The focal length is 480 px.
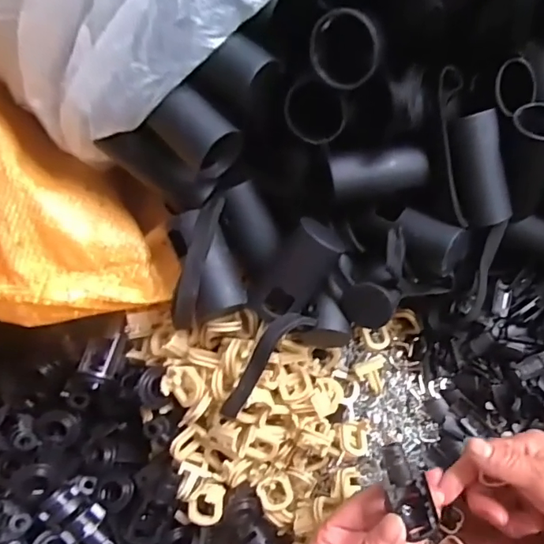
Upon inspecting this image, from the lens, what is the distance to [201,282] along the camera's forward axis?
0.297m

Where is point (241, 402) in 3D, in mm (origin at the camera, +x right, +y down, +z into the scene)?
(-16, 81, 289)

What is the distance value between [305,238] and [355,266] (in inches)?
2.20

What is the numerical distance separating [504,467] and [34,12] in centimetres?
33.1

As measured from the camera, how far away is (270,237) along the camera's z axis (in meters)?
0.318

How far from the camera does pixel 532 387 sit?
0.287 m

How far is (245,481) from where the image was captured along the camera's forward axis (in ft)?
1.070

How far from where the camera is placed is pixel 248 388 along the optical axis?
0.287m

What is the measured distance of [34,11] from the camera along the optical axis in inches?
10.91

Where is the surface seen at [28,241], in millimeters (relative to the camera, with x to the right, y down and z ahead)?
(-135, -11, 322)

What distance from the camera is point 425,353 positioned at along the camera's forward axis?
0.326m

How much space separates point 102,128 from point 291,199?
10.5cm

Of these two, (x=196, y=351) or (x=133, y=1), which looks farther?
(x=196, y=351)

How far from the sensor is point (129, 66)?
26.9 cm

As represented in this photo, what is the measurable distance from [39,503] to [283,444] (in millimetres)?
155

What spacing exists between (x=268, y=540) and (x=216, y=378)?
0.422 feet

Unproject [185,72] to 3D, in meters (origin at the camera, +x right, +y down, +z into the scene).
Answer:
(-0.036, -0.090, 0.265)

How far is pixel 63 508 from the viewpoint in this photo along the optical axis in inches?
12.31

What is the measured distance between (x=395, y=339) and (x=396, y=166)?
0.124 meters
